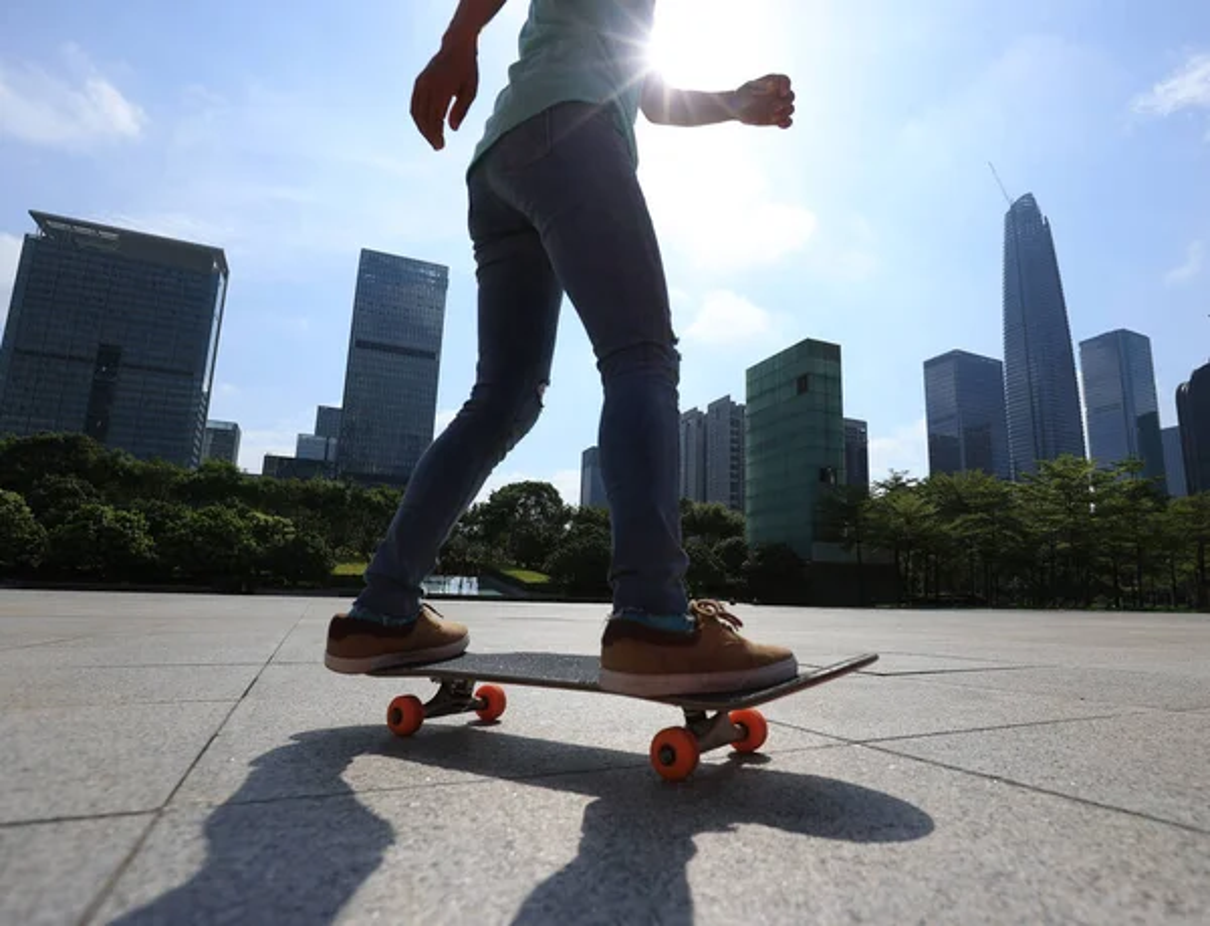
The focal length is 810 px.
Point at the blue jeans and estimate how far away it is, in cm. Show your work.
Pixel: (628, 325)
Edge pixels: (583, 103), (616, 608)
Apparent size = √((616 − 583)² + (608 − 103)²) = 506 px
Actual size ≈ 83.4 cm
Depth = focal length × actual size / apparent size = 810 × 83.4 / 506 = 133.5 cm
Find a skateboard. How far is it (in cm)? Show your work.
Pixel: (581, 678)
Edge pixels: (376, 674), (872, 662)
Apparent size = √((872 − 376)² + (674 − 662)²) = 496 px
Actual size ≈ 74.5 cm
Depth = focal length × actual size / apparent size = 810 × 74.5 / 496 = 121.7 cm
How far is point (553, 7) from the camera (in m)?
1.461
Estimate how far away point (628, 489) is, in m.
1.216
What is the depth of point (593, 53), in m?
1.427
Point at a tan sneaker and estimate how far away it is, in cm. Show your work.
Pixel: (690, 658)
Edge pixels: (601, 656), (797, 660)
Apparent size = √((797 − 601)² + (660 − 656)²) = 196 px
Actual size ≈ 26.3 cm
Depth = focal length × actual size / apparent size = 810 × 26.3 / 196 = 108.7 cm
